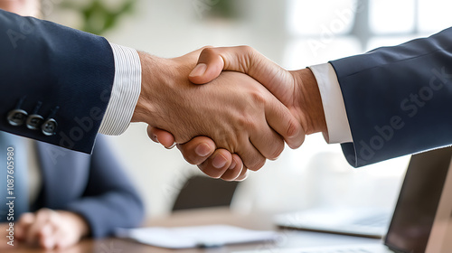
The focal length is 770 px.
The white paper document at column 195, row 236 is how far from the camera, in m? Estimated at 1.354 metres.
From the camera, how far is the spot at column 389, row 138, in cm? I'd say 121.3 centimetres.
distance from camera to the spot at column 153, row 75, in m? 1.244 metres or so.
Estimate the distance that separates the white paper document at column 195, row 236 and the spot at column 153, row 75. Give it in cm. Just about 30.2 centimetres.
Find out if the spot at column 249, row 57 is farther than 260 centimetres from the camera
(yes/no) no
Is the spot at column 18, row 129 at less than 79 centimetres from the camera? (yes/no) no
